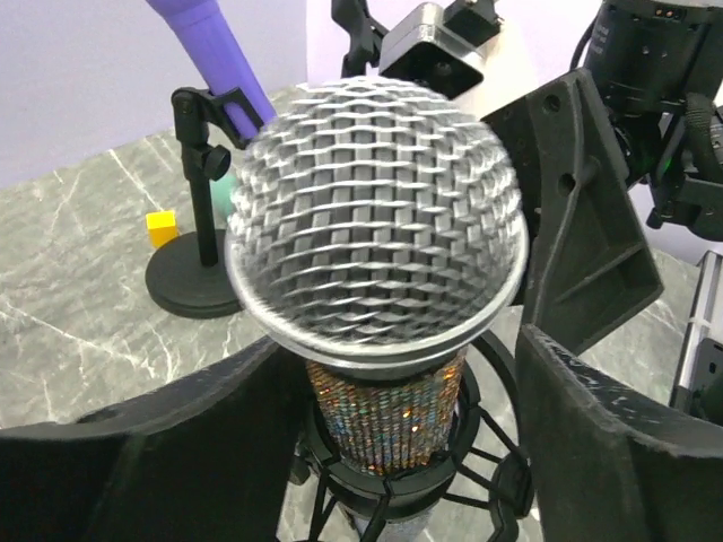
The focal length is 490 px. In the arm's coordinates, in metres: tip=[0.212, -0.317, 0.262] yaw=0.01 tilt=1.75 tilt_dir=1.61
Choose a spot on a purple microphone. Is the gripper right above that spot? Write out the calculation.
Purple microphone: pixel (220, 59)
Going straight down, the gripper lands: below the picture
Gap right in the picture: about -0.142 m
Gap up in the picture: about 0.251 m
Picture right, in the arm's axes = (cos(yaw), sin(yaw)) = (cos(0.01), sin(0.01)) = (1.000, 0.010)
Picture up, in the arm's axes = (-sin(yaw), cos(yaw)) = (-0.010, 1.000)
Move = gap right * picture right + gap up * picture up = -0.142 * (1.000, 0.010) + 0.251 * (-0.010, 1.000) = (-0.145, 0.250) m
New position = tip + move = (0.212, -0.317) + (-0.145, 0.250) = (0.067, -0.067) m
Distance to move = sqrt((-0.145)^2 + 0.250^2) = 0.289 m
Lined up (within 0.02 m)? 0.289 >= 0.02, so no
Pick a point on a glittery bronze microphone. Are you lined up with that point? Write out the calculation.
Glittery bronze microphone: pixel (376, 242)
Going straight down, the gripper lands: below the picture
Gap right in the picture: about -0.013 m
Gap up in the picture: about -0.041 m (measured in the arm's xy plane; from this camera angle, the point appears above the landing spot)
Picture right, in the arm's axes = (cos(yaw), sin(yaw)) = (cos(0.01), sin(0.01)) = (1.000, 0.010)
Picture up, in the arm's axes = (-sin(yaw), cos(yaw)) = (-0.010, 1.000)
Move = gap right * picture right + gap up * picture up = -0.013 * (1.000, 0.010) + (-0.041) * (-0.010, 1.000) = (-0.013, -0.041) m
New position = tip + move = (0.212, -0.317) + (-0.013, -0.041) = (0.199, -0.358) m
Distance to move = sqrt((-0.013)^2 + (-0.041)^2) = 0.043 m
Lined up (within 0.02 m)? 0.043 >= 0.02, so no
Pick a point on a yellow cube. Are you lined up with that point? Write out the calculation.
Yellow cube: pixel (160, 220)
Going straight down, the gripper lands: below the picture
Gap right in the picture: about -0.240 m
Gap up in the picture: about 0.306 m
Picture right, in the arm's axes = (cos(yaw), sin(yaw)) = (cos(0.01), sin(0.01)) = (1.000, 0.010)
Picture up, in the arm's axes = (-sin(yaw), cos(yaw)) = (-0.010, 1.000)
Move = gap right * picture right + gap up * picture up = -0.240 * (1.000, 0.010) + 0.306 * (-0.010, 1.000) = (-0.243, 0.304) m
New position = tip + move = (0.212, -0.317) + (-0.243, 0.304) = (-0.031, -0.013) m
Distance to move = sqrt((-0.243)^2 + 0.304^2) = 0.389 m
Lined up (within 0.02 m)? 0.389 >= 0.02, so no
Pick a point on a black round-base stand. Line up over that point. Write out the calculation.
Black round-base stand: pixel (190, 287)
Going straight down, the gripper lands: below the picture
Gap right in the picture: about -0.185 m
Gap up in the picture: about 0.231 m
Picture right, in the arm's axes = (cos(yaw), sin(yaw)) = (cos(0.01), sin(0.01)) = (1.000, 0.010)
Picture up, in the arm's axes = (-sin(yaw), cos(yaw)) = (-0.010, 1.000)
Move = gap right * picture right + gap up * picture up = -0.185 * (1.000, 0.010) + 0.231 * (-0.010, 1.000) = (-0.187, 0.229) m
New position = tip + move = (0.212, -0.317) + (-0.187, 0.229) = (0.025, -0.088) m
Distance to move = sqrt((-0.187)^2 + 0.229^2) = 0.296 m
Lined up to begin with (within 0.02 m)? 0.296 >= 0.02, so no
